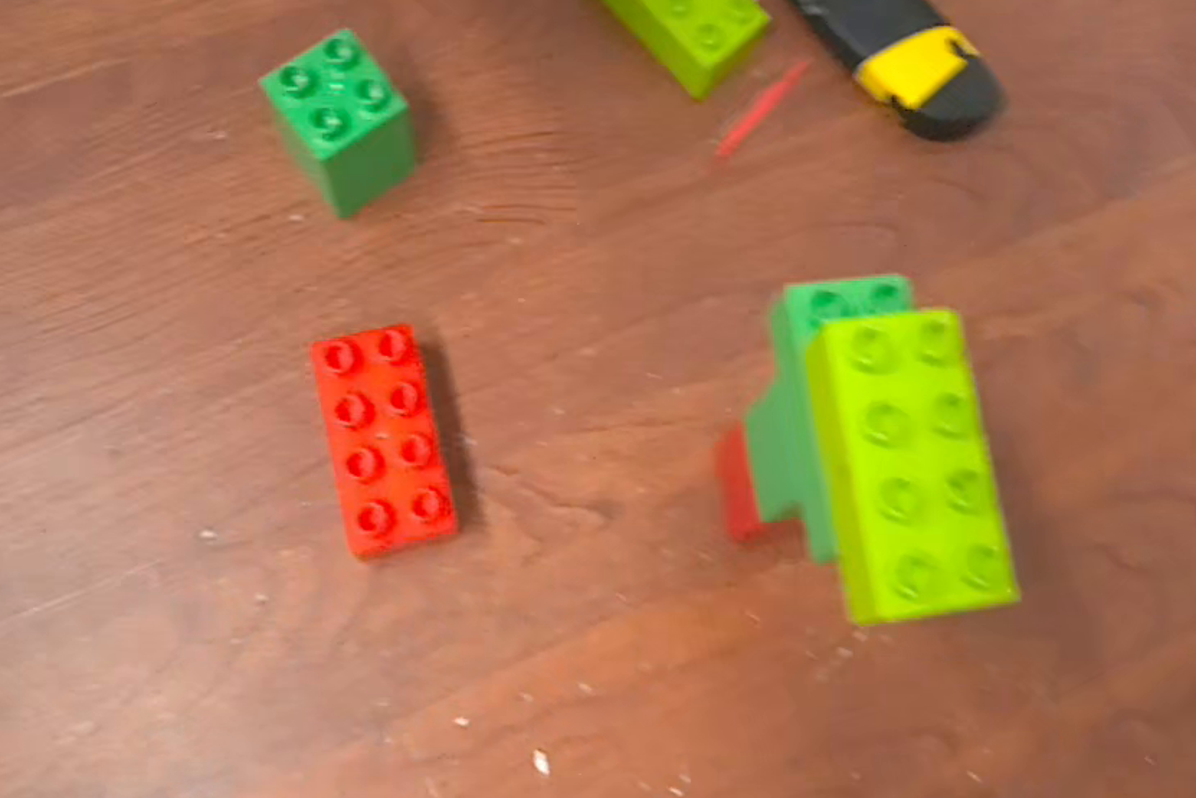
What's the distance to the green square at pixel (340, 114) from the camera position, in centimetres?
29.0 centimetres
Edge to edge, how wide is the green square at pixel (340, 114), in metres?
0.035 metres
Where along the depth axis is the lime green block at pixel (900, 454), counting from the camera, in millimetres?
213 millimetres
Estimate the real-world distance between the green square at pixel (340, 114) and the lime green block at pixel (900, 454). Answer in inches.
7.5 inches
